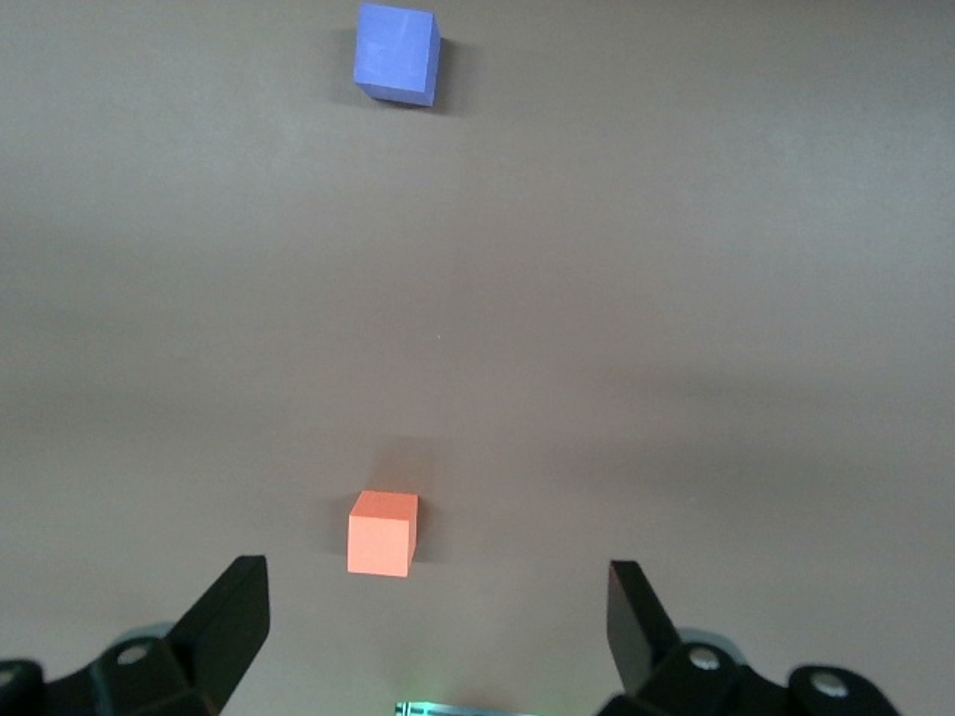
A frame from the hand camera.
farther item, the blue block at (399, 38) vs the orange block at (382, 521)	the orange block
the orange block at (382, 521) est. width	2.6 inches
the orange block at (382, 521) to the blue block at (399, 38) dist	17.0 inches
